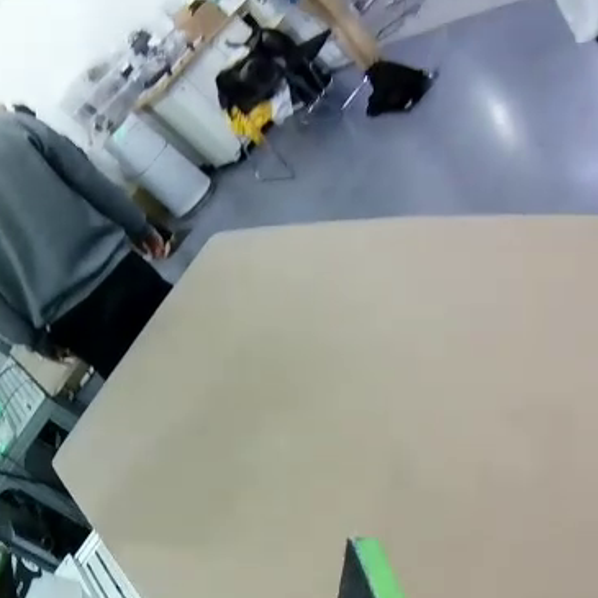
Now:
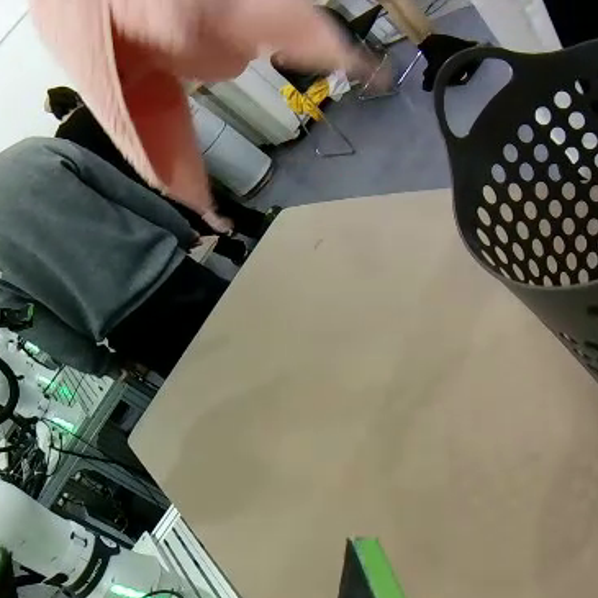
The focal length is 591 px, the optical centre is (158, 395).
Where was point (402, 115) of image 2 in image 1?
[344, 141]
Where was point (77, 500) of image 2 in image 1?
[4, 519]
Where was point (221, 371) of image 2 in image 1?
[146, 396]
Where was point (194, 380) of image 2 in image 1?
[118, 404]
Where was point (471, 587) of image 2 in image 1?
out of view
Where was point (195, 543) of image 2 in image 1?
[118, 568]
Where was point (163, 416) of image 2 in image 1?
[87, 440]
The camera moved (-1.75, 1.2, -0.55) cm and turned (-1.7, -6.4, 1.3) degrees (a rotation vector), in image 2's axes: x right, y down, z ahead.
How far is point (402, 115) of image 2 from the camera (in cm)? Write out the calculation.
In image 1: (344, 141)
Lens distortion: too large to triangulate
Estimated depth ≈ 291.5 cm
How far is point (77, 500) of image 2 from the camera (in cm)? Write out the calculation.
In image 1: (4, 519)
Lens distortion: small
Corrected for the turn = (4, 519) rotated by (1.7, 6.4, -1.3) degrees = (76, 501)
Shift in x = 76 - 77 = -1 px, too small to triangulate
Estimated depth ≈ 249.6 cm
